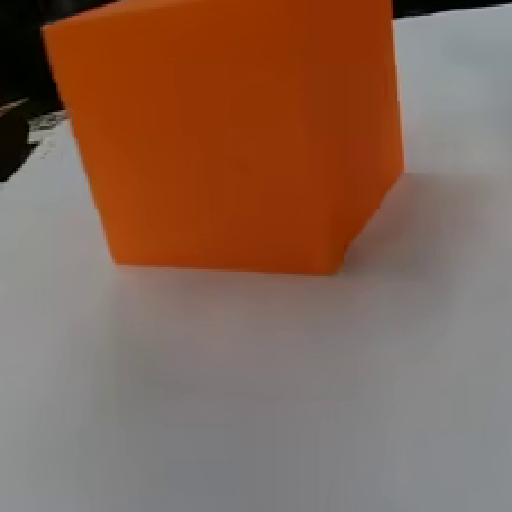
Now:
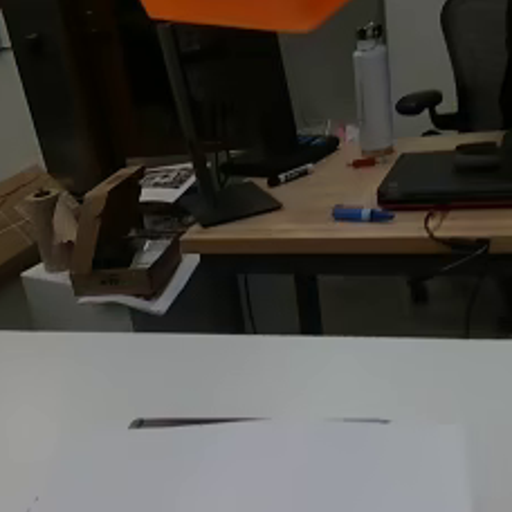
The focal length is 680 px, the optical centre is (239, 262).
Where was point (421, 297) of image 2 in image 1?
hidden
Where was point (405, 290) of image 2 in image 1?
hidden
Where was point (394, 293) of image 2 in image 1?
hidden
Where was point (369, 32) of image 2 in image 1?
out of view
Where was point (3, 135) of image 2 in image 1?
out of view
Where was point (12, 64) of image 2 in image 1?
out of view
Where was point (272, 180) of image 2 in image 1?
hidden
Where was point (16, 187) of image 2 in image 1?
out of view
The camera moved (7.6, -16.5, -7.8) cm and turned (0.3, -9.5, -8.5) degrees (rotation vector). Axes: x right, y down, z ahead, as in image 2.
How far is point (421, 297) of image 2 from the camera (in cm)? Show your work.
In image 1: hidden, so can't triangulate
Depth ≈ 237.1 cm
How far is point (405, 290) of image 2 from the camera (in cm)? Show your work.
In image 1: hidden, so can't triangulate
Depth ≈ 244.0 cm
